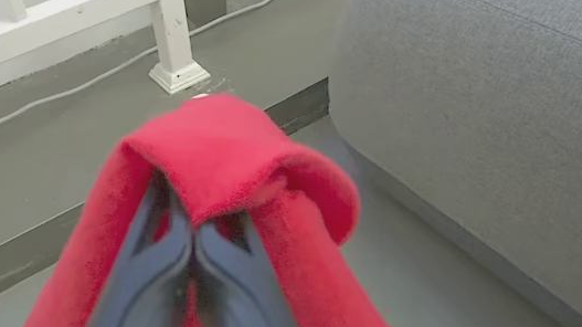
<question>Of point 556,55 and point 8,108, which sits deeper in the scene?</question>
<answer>Looks like point 8,108.</answer>
<question>What's the depth of point 539,88 in this frame? In metres, please.</question>
<answer>0.457 metres.</answer>
<question>Where along the depth axis is point 303,109, counting from the camera? In metres, please.</question>
<answer>0.821 metres or so.</answer>
<question>What's the distance from my viewpoint to point 420,115? In metres, please.</question>
<answer>I'd say 0.549 metres.</answer>
<question>Give me the range from the camera to point 413,38. In metres, please.</question>
<answer>The camera is 0.525 metres from point 413,38.</answer>
<question>In this image, is point 480,109 over 0.2 metres away from the camera?</question>
<answer>Yes.</answer>
